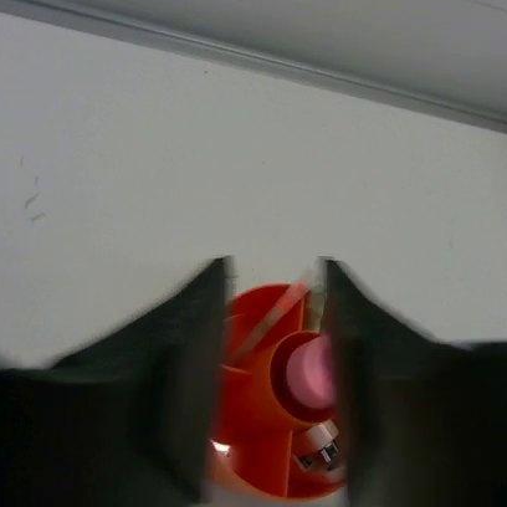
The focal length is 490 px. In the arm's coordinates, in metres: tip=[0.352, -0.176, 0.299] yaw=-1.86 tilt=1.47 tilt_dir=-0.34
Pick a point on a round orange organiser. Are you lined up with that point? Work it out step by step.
Round orange organiser: at (274, 435)
Where the gripper would land if it went straight down: (118, 425)
Error right in the picture: about 0.094 m
Error up in the picture: about -0.012 m
Picture right, in the arm's axes = (cos(yaw), sin(yaw)) = (cos(-1.86), sin(-1.86)) = (-0.285, -0.958)
Picture up, in the arm's axes = (-sin(yaw), cos(yaw)) = (0.958, -0.285)
Move = error right * picture right + error up * picture up = 0.094 * (-0.285, -0.958) + (-0.012) * (0.958, -0.285) = (-0.038, -0.087) m
Target = tip + move = (0.352, -0.176) + (-0.038, -0.087) = (0.314, -0.263) m
Distance to move = sqrt((-0.038)^2 + (-0.087)^2) = 0.095 m
Lined up (within 0.02 m)? 0.095 >= 0.02, so no
